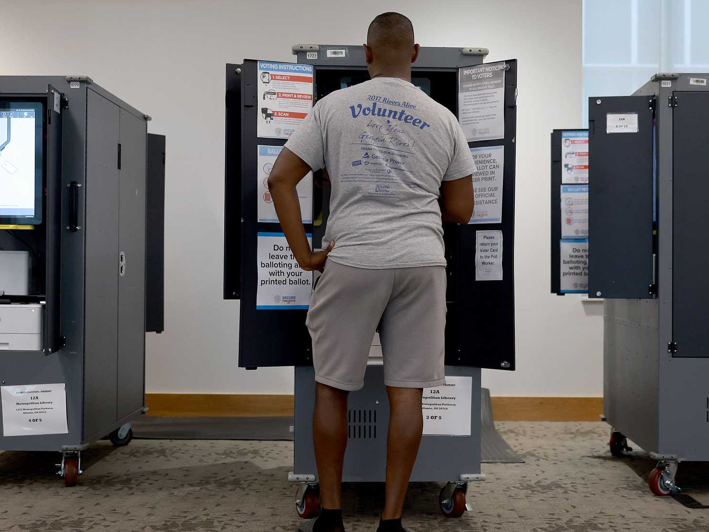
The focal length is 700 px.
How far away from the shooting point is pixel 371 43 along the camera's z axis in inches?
83.1

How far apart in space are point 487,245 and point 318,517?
1044 millimetres

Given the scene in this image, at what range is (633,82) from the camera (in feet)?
14.1

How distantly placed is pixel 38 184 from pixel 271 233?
3.48ft

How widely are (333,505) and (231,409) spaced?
229cm

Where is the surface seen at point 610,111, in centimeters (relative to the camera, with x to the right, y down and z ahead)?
(103, -62, 282)

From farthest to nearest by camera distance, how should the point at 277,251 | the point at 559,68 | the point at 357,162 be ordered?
the point at 559,68 > the point at 277,251 > the point at 357,162

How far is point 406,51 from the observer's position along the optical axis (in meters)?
2.11

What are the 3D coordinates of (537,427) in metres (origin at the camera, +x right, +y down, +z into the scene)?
(1.06, 0.93, 4.04)

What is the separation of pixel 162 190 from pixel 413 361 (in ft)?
7.35

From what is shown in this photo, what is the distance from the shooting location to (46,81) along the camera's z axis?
285 cm

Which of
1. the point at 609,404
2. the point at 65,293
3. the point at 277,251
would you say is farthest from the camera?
the point at 609,404

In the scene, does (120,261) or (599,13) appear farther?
(599,13)

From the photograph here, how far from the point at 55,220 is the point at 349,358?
4.79 ft

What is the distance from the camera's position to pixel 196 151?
435 cm

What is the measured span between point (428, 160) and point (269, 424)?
2429mm

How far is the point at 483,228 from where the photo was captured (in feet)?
7.86

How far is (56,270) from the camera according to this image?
9.25 ft

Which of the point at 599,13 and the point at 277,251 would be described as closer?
the point at 277,251

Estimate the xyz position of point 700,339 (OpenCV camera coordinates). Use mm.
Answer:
(1341, 286, 2706)

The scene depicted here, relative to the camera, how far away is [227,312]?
4.33m

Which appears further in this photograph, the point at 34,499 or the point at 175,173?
the point at 175,173

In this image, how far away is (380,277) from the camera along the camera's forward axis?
201cm
